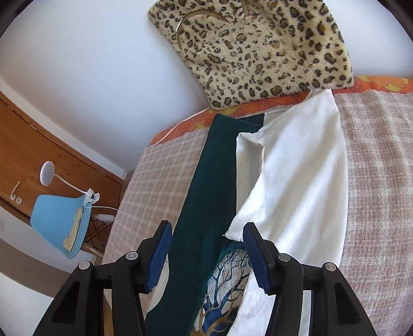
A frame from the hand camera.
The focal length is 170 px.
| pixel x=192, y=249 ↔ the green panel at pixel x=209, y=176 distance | 130 millimetres. |
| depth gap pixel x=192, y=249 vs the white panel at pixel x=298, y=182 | 40 millimetres. |
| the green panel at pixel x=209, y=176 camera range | 298 millimetres. |
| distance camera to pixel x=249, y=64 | 291 millimetres. |
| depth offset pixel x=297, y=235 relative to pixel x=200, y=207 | -116 millimetres. |
